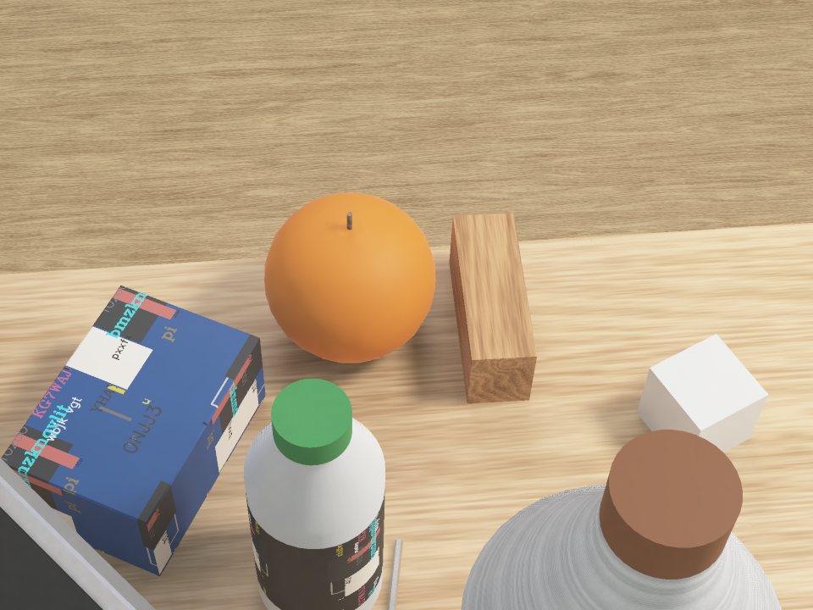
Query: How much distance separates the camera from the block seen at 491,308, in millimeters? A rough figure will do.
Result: Roughly 688 millimetres from the viewpoint.
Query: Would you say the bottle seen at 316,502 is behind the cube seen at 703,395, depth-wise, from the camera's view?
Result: no
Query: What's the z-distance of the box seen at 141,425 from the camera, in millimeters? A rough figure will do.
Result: Its depth is about 631 millimetres.
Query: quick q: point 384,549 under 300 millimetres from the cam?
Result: no
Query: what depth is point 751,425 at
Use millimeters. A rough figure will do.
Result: I'd say 682 millimetres.
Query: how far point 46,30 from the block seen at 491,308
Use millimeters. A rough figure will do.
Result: That's roughly 1510 millimetres.
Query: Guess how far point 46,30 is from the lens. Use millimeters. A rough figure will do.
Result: It's roughly 2039 millimetres from the lens.
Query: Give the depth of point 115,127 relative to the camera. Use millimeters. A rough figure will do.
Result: Around 1934 millimetres.
